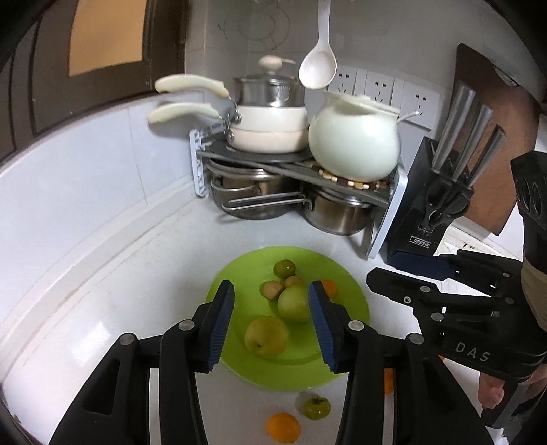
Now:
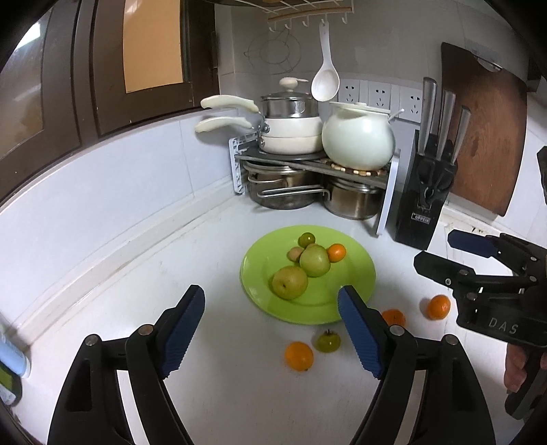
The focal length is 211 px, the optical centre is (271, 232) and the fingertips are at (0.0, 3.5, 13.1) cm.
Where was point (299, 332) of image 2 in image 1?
[283, 401]
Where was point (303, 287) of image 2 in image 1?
[283, 345]
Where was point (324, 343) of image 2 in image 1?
[312, 411]
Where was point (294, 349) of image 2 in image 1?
[278, 422]
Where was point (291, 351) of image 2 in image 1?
[274, 424]
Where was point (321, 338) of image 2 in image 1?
[308, 405]
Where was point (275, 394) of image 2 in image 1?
out of view
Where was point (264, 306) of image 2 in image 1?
[240, 370]
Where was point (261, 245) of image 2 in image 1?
[230, 273]
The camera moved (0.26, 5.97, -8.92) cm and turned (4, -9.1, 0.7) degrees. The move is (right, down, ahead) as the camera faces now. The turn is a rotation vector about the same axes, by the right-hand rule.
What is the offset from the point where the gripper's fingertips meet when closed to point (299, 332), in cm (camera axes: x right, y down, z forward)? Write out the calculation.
In image 1: (283, 401)
Lens distortion: too large to triangulate
Depth ≈ 25.6 cm
Right of the camera ≈ 3.8 cm
Down from the camera ≈ 13.4 cm
Offset = (right, down, depth) - fingertips = (3.8, 13.4, 25.6) - (0.0, 3.5, 13.1) = (3.8, 9.9, 12.5) cm
If I closed now, would that point be between the fingertips? no
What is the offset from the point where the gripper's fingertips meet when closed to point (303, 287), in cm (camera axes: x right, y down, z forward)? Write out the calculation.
In image 1: (283, 345)
Lens distortion: too large to triangulate
Depth ≈ 27.9 cm
Right of the camera ≈ 4.4 cm
Down from the camera ≈ 7.5 cm
Offset = (right, down, depth) - fingertips = (4.4, 7.5, 27.9) - (0.0, 3.5, 13.1) = (4.4, 4.0, 14.8) cm
If I closed now, would that point be between the fingertips? no
